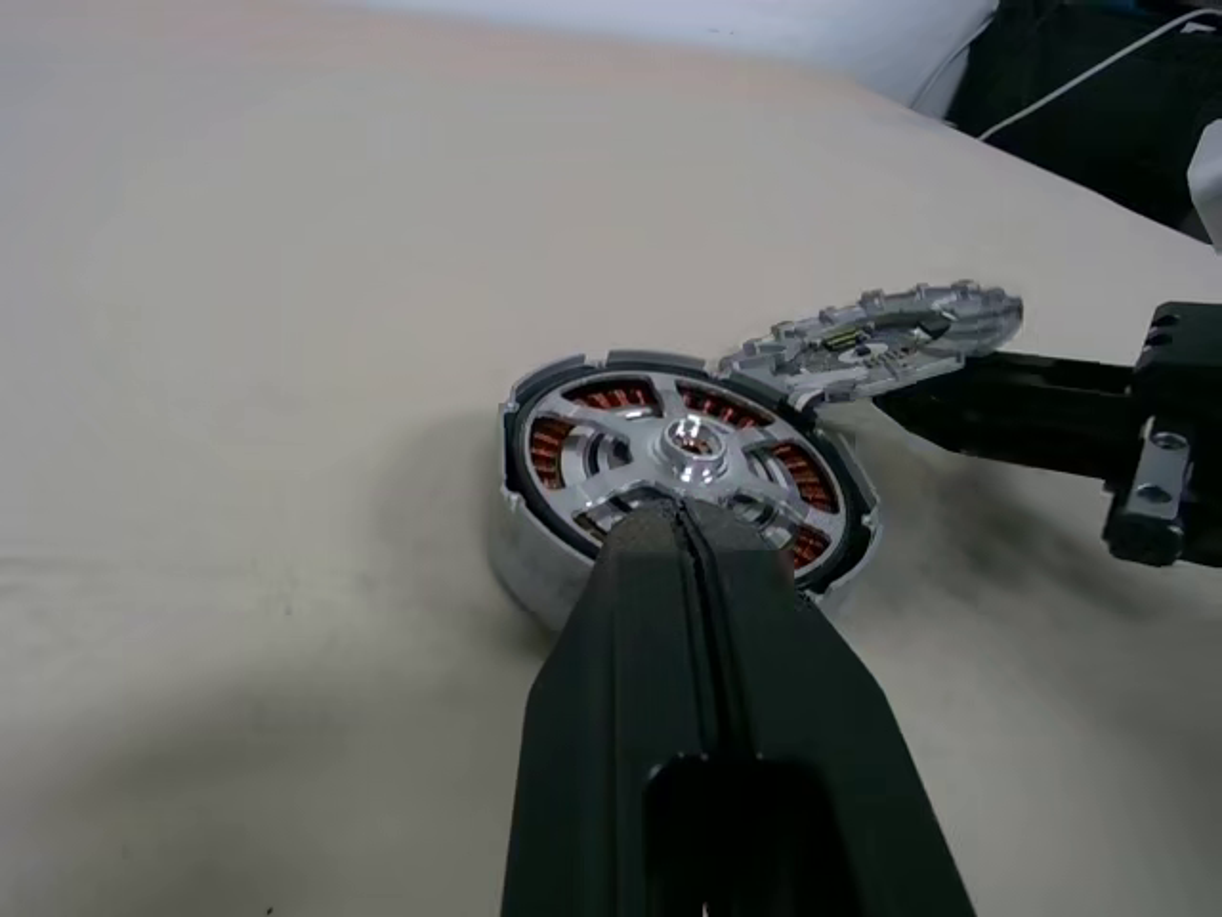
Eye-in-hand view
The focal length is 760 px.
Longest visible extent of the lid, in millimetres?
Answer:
roughly 78 mm
